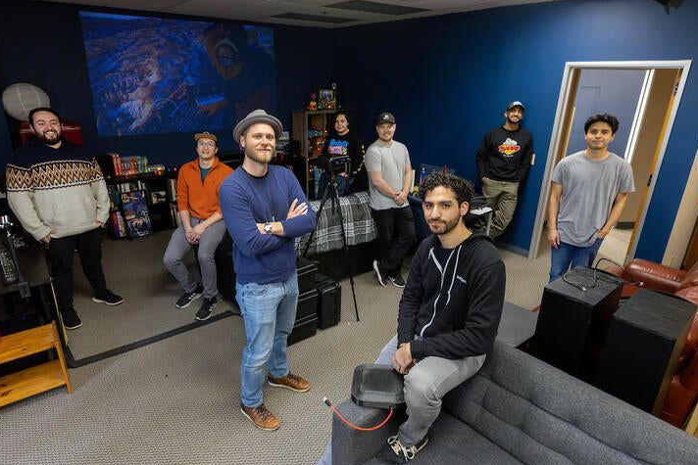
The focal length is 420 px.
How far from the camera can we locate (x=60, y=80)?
183 inches

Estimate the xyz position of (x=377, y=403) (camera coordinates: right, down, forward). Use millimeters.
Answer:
(109, 657, 1638)

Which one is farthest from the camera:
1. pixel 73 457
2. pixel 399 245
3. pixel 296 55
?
pixel 296 55

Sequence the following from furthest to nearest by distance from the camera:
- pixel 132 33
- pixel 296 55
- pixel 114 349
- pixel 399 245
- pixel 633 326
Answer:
pixel 296 55
pixel 132 33
pixel 399 245
pixel 114 349
pixel 633 326

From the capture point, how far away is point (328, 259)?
3875 millimetres

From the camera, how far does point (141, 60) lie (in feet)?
16.7

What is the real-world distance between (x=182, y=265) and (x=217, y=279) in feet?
1.12

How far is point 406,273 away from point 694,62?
290 centimetres

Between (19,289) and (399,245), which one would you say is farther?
(399,245)

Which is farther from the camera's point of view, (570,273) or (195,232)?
(195,232)

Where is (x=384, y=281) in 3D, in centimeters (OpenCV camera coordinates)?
(34, 47, 410)

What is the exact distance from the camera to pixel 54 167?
2.85m

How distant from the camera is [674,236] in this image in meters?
3.89

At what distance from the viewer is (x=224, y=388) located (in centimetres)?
264

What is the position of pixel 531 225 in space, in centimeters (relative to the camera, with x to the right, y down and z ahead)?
(199, -8, 473)

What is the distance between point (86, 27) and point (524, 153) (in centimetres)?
505

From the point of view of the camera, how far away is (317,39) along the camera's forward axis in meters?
6.78

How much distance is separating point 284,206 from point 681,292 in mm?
2226

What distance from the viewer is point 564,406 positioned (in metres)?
1.55

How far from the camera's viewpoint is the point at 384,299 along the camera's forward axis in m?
3.79

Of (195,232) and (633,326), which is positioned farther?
(195,232)

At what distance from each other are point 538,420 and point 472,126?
4077mm

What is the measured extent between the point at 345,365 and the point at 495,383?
4.37 feet
